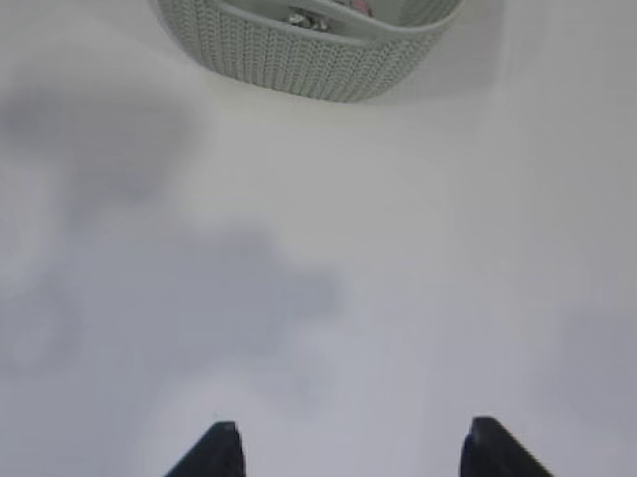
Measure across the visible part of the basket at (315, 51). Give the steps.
True size: about 12.8 cm
Opposite edges: (183, 49), (431, 49)
Size in the image = 431 - 183 = 248 px
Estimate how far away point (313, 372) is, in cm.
33.8
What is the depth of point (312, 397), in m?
0.335
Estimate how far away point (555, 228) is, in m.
0.386
